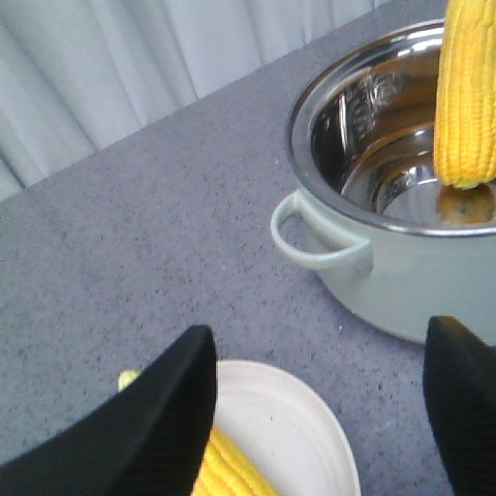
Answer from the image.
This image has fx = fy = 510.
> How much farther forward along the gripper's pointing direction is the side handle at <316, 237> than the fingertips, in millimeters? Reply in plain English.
Counting only the direction the gripper points, the side handle at <316, 237> is ahead of the jaw tips by 217 millimeters.
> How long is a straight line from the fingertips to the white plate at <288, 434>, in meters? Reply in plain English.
The white plate at <288, 434> lies roughly 0.25 meters from the fingertips.
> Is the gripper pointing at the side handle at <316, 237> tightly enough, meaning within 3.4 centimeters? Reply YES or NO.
NO
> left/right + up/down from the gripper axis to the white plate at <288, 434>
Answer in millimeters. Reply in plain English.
Aligning the claw with the white plate at <288, 434> in the gripper's own frame takes 17 millimeters to the left and 185 millimeters down.
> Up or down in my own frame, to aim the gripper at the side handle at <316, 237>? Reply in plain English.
For pointing at the side handle at <316, 237>, the required vertical shift in the tool frame is down.
